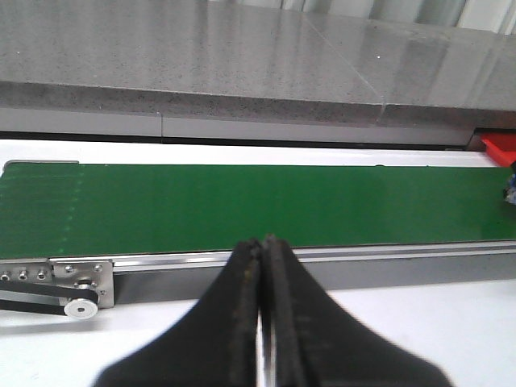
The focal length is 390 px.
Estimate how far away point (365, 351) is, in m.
0.06
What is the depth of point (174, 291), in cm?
43.1
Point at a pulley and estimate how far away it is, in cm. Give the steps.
Position in the image: (80, 306)
Edges: (64, 309), (97, 309)
Size in pixels = 97 − 64 = 33 px
Real size ≈ 2.9 cm
Depth = focal length × real size ÷ size in pixels = 390 × 2.9 ÷ 33 = 34.3 cm
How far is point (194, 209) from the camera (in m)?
0.43
